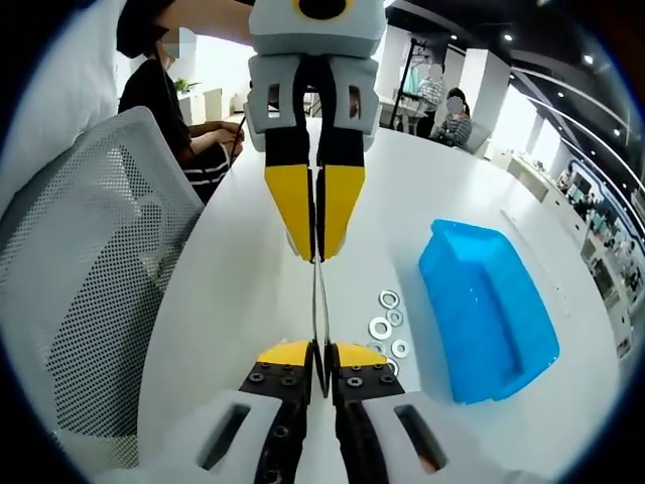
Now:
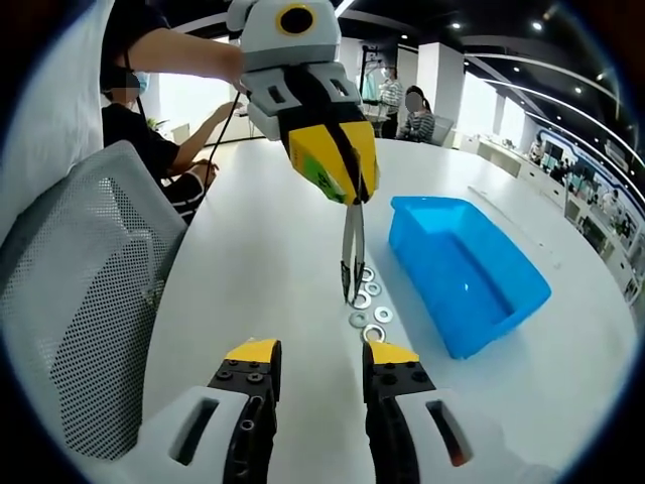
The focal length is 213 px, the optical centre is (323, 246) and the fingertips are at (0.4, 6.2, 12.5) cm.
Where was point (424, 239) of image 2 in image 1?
[455, 267]
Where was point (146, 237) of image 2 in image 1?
[158, 209]
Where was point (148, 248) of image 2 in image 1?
[158, 226]
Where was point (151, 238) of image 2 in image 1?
[164, 210]
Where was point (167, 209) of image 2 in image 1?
[182, 184]
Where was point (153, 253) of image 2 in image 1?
[164, 229]
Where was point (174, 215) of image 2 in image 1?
[190, 191]
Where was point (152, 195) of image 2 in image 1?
[167, 168]
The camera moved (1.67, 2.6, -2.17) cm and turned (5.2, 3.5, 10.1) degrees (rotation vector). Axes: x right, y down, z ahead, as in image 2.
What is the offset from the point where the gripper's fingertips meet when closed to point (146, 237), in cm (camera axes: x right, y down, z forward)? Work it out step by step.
In image 1: (158, 209)
Lens distortion: too large to triangulate
Estimated depth ≈ 18.9 cm
Right of the camera ≈ -21.1 cm
Down from the camera ≈ -1.1 cm
Offset = (right, down, depth) - fingertips = (-21.1, -1.1, 18.9) - (0.4, 6.2, 12.5) = (-21.5, -7.3, 6.4) cm
Would closing now pinch that exact spot? no
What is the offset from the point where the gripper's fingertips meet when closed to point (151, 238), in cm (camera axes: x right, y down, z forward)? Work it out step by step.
In image 1: (164, 210)
Lens distortion: too large to triangulate
Estimated depth ≈ 19.7 cm
Right of the camera ≈ -20.9 cm
Down from the camera ≈ -1.0 cm
Offset = (right, down, depth) - fingertips = (-20.9, -1.0, 19.7) - (0.4, 6.2, 12.5) = (-21.3, -7.2, 7.2) cm
Would closing now pinch that exact spot? no
